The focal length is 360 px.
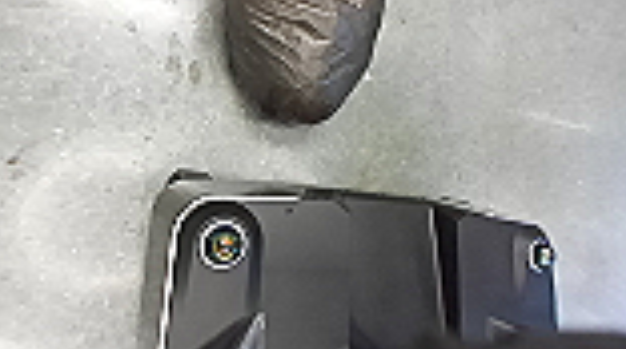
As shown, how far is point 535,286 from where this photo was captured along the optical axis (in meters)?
0.641

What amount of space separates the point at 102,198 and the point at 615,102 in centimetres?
159.8

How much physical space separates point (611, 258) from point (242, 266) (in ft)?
4.642

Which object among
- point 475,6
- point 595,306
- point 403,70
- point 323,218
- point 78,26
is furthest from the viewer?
point 595,306

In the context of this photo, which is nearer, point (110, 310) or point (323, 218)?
point (323, 218)

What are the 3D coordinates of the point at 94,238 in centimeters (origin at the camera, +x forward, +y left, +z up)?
(63.3, 37.9, -11.1)

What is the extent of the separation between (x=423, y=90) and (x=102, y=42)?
70.7 cm

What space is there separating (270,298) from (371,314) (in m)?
0.173

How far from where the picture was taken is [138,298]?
65.7 cm

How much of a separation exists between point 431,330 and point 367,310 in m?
0.122

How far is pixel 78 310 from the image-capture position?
0.626 m

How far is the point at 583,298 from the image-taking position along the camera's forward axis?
1.204m

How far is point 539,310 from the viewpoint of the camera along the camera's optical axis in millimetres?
638

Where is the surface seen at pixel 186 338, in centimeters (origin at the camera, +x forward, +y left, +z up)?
(39.4, 13.6, -17.7)

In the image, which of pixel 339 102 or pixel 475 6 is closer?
pixel 339 102

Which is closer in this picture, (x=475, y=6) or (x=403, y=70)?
(x=403, y=70)

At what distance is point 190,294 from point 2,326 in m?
0.424

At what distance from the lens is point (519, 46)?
1.063 m

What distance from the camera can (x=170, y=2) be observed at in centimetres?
65.7

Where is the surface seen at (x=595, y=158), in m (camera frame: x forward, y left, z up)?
(1.229, -0.956, 0.055)

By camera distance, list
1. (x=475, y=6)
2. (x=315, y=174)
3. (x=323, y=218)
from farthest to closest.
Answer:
1. (x=475, y=6)
2. (x=315, y=174)
3. (x=323, y=218)

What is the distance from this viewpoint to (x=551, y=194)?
3.713 ft

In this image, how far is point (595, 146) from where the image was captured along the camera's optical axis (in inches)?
48.35
